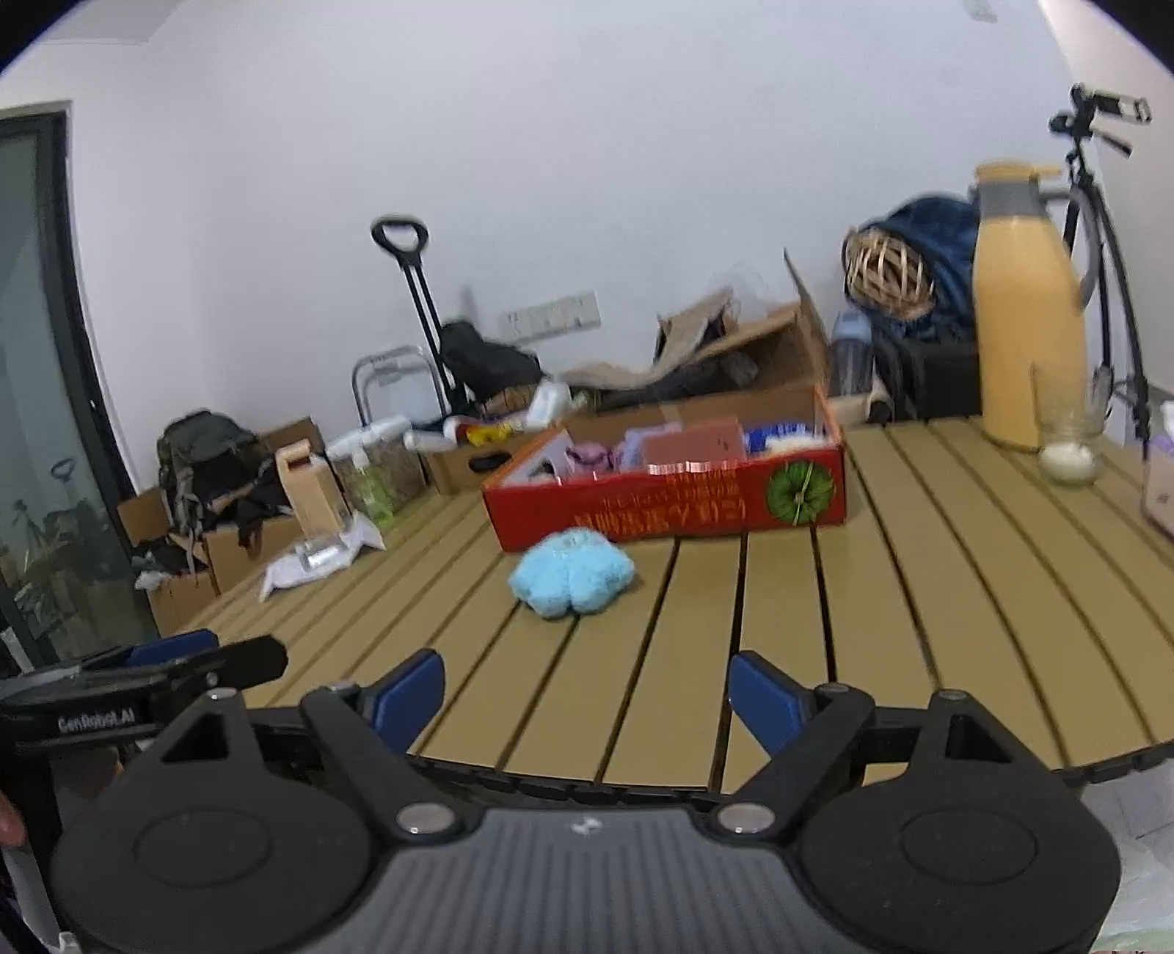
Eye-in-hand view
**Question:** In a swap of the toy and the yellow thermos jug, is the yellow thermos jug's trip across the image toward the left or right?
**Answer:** left

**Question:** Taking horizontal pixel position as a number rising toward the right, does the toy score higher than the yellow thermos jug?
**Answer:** no

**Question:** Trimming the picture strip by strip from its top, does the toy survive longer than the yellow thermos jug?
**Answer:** yes

